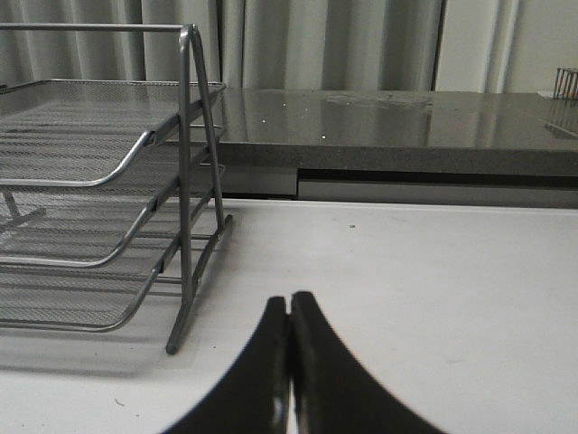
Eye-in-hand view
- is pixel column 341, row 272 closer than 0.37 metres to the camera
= no
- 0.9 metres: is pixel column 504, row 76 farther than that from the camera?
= yes
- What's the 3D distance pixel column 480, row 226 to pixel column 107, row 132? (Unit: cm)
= 49.5
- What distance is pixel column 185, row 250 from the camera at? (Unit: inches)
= 16.7
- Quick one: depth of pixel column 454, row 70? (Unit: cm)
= 116.0
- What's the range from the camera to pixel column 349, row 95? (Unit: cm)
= 110.8
